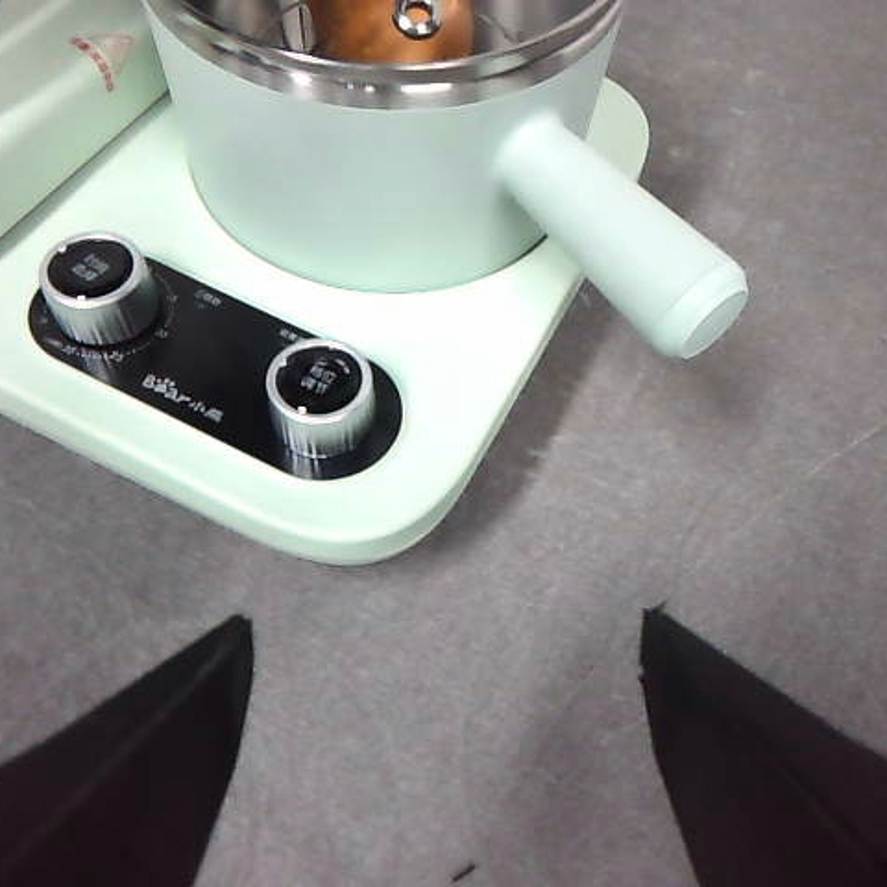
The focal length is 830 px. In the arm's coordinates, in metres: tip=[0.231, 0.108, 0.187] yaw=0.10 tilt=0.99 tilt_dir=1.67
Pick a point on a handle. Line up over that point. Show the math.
Handle: at (671, 281)
Spot straight below the gripper: (439, 851)
Offset right in the picture ≈ 0.061 m
Offset up in the picture ≈ 0.120 m
Picture right, in the arm's axes = (cos(yaw), sin(yaw)) = (cos(0.10), sin(0.10)) = (0.995, 0.100)
Picture up, in the arm's axes = (-sin(yaw), cos(yaw)) = (-0.100, 0.995)
Move = offset right × picture right + offset up × picture up = 0.061 × (0.995, 0.100) + 0.120 × (-0.100, 0.995) = (0.049, 0.126) m
Target = tip + move = (0.231, 0.108) + (0.049, 0.126) = (0.280, 0.234) m
Distance to move = √(0.049² + 0.126²) = 0.135 m
Lined up already (within 0.02 m)? 0.135 ≥ 0.02, so no
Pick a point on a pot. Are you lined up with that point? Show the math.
Pot: at (387, 176)
Spot straight below the gripper: (439, 851)
Offset right in the picture ≈ -0.018 m
Offset up in the picture ≈ 0.168 m
Picture right, in the arm's axes = (cos(yaw), sin(yaw)) = (cos(0.10), sin(0.10)) = (0.995, 0.100)
Picture up, in the arm's axes = (-sin(yaw), cos(yaw)) = (-0.100, 0.995)
Move = offset right × picture right + offset up × picture up = -0.018 × (0.995, 0.100) + 0.168 × (-0.100, 0.995) = (-0.035, 0.165) m
Target = tip + move = (0.231, 0.108) + (-0.035, 0.165) = (0.196, 0.273) m
Distance to move = √((-0.035)² + 0.165²) = 0.169 m
Lined up (within 0.02 m)? 0.169 ≥ 0.02, so no
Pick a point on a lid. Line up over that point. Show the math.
Lid: at (370, 65)
Spot straight below the gripper: (439, 851)
Offset right in the picture ≈ -0.022 m
Offset up in the picture ≈ 0.169 m
Picture right, in the arm's axes = (cos(yaw), sin(yaw)) = (cos(0.10), sin(0.10)) = (0.995, 0.100)
Picture up, in the arm's axes = (-sin(yaw), cos(yaw)) = (-0.100, 0.995)
Move = offset right × picture right + offset up × picture up = -0.022 × (0.995, 0.100) + 0.169 × (-0.100, 0.995) = (-0.039, 0.166) m
Target = tip + move = (0.231, 0.108) + (-0.039, 0.166) = (0.192, 0.274) m
Distance to move = √((-0.039)² + 0.166²) = 0.171 m
Lined up already (within 0.02 m)? 0.171 ≥ 0.02, so no
